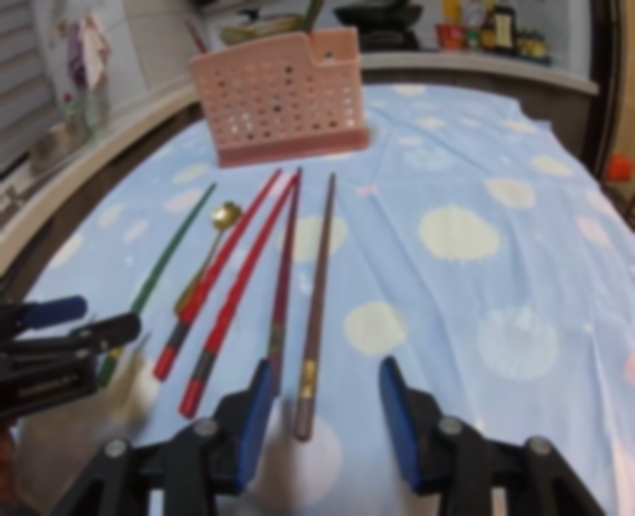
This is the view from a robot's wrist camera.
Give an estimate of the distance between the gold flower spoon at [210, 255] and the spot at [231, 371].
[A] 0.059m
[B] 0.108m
[B]

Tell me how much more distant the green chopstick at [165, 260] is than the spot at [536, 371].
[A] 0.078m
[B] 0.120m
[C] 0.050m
[B]

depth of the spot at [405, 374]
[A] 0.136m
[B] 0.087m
[A]

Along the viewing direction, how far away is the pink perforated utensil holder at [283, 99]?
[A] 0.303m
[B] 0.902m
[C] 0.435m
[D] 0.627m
[A]

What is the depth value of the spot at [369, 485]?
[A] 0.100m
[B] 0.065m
[A]

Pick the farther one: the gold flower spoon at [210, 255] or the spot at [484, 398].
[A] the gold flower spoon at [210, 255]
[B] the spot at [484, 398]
[A]

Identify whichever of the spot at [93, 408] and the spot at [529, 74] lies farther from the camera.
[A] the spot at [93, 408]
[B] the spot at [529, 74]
[B]

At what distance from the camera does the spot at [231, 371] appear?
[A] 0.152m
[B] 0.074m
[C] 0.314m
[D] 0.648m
[A]

